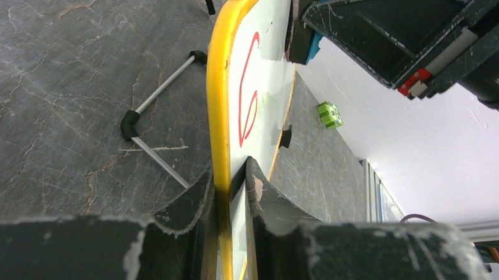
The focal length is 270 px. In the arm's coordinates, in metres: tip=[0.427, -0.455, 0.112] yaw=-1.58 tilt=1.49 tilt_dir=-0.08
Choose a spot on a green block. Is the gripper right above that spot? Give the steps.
Green block: at (326, 108)
Where the gripper would land: (231, 165)
Gap right in the picture ≈ 0.333 m
Gap up in the picture ≈ 0.267 m
Picture right, in the arm's axes = (cos(yaw), sin(yaw)) = (cos(-1.58), sin(-1.58)) = (-0.009, -1.000)
Picture up, in the arm's axes = (-sin(yaw), cos(yaw)) = (1.000, -0.009)
Move = gap right × picture right + gap up × picture up = 0.333 × (-0.009, -1.000) + 0.267 × (1.000, -0.009) = (0.264, -0.335) m
New position = tip + move = (0.427, -0.455) + (0.264, -0.335) = (0.691, -0.790) m
Length of the move = √(0.264² + (-0.335)²) = 0.427 m
Lined up (within 0.02 m)? 0.427 ≥ 0.02, so no
